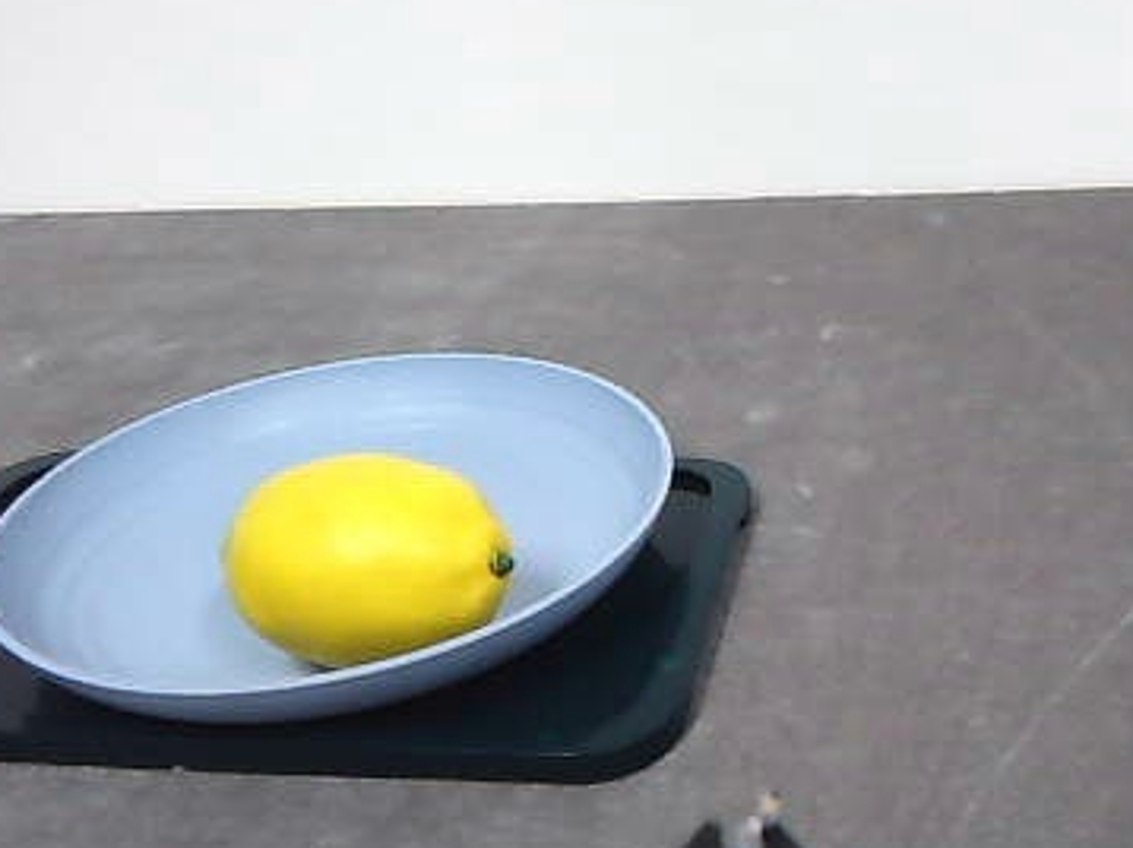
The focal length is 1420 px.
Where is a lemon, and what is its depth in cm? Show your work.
Location: (359, 555)
Endpoints: (235, 597), (493, 511)
Span in pixels = √((493 − 235)² + (597 − 511)²) = 272 px
Real span ≈ 6.8 cm
Distance from the camera = focal length × real span ÷ span in pixels = 1420 × 6.8 ÷ 272 = 35.5 cm
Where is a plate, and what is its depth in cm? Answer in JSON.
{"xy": [99, 590], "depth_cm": 41.8}
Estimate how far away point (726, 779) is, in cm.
34.4
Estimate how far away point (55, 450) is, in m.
0.537
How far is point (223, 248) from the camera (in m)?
0.739
